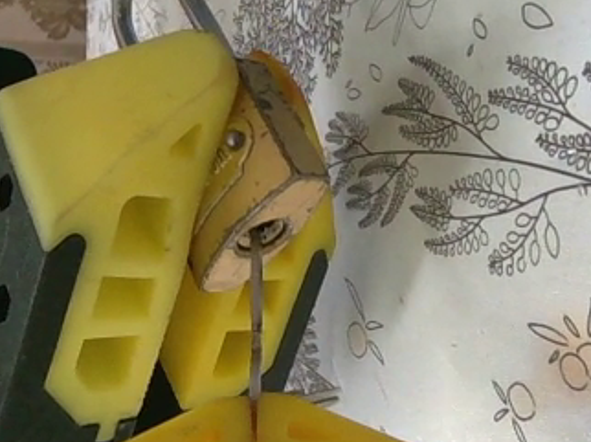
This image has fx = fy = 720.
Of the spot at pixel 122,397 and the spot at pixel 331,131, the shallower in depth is the spot at pixel 122,397.
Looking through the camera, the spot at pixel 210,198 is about 4.4 in away.
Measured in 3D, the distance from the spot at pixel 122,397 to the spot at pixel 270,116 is 2.1 in.
